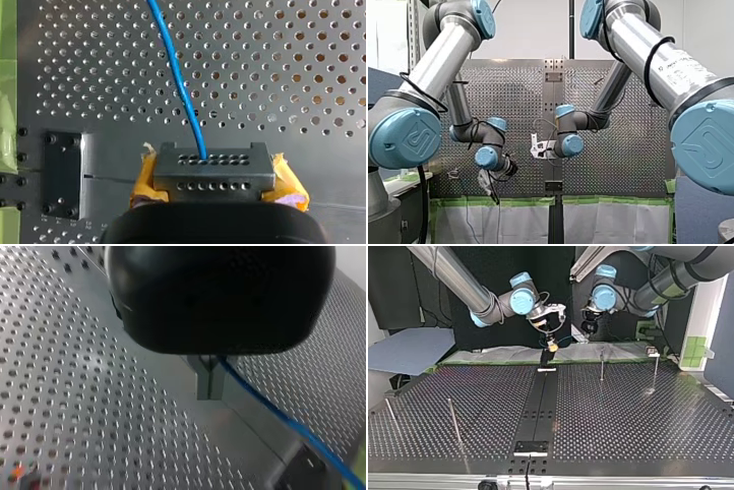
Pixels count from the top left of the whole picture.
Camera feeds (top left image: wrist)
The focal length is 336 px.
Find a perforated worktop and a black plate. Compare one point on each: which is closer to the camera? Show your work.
Perforated worktop: pixel (316, 60), depth ≈ 31.9 cm
Black plate: pixel (64, 173), depth ≈ 38.6 cm
Compare the depths: 31.9 < 38.6
Closer to the camera: perforated worktop
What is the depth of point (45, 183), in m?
0.394
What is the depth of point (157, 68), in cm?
35.9
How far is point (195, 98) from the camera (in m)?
0.349
